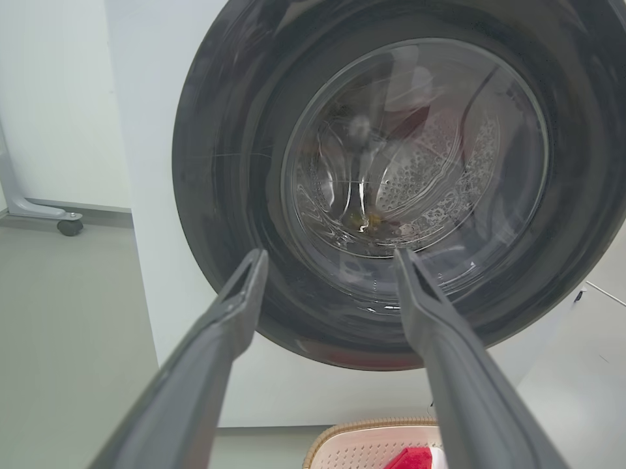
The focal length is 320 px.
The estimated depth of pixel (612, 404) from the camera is 72 centimetres.
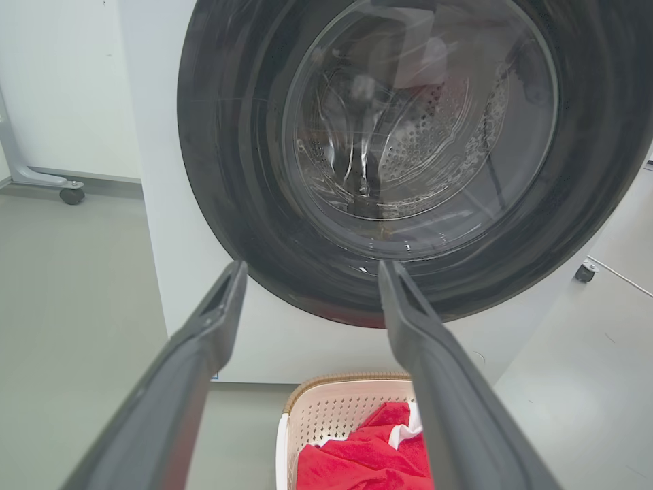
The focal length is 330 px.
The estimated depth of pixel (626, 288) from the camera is 124 centimetres.
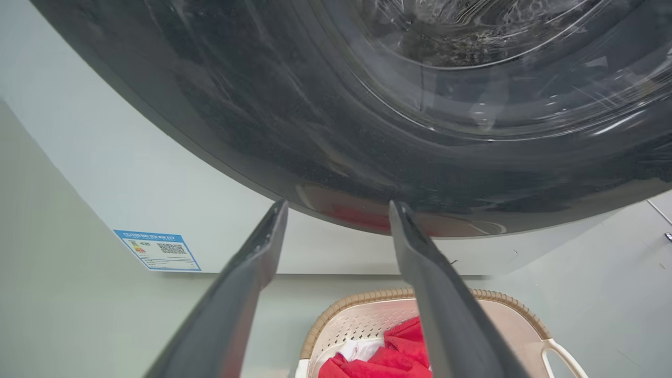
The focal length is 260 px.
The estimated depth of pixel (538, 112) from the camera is 18 centimetres.
